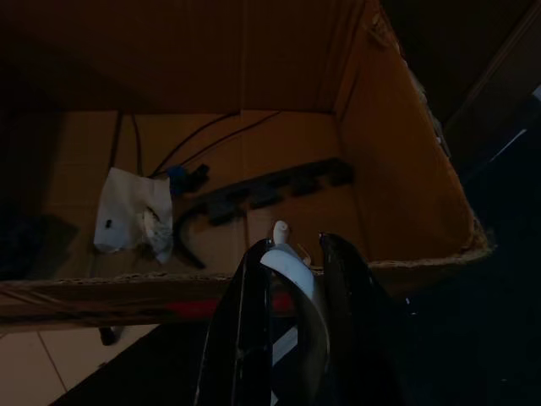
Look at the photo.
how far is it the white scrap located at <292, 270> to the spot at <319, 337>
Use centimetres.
1.7cm
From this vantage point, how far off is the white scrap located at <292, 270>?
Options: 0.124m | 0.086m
0.086m
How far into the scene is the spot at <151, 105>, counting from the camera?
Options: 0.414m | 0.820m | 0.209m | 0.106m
0.414m
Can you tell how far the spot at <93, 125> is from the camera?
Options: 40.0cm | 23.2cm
40.0cm
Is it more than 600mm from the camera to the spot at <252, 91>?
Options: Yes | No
No
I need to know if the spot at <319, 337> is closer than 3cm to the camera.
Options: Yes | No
No
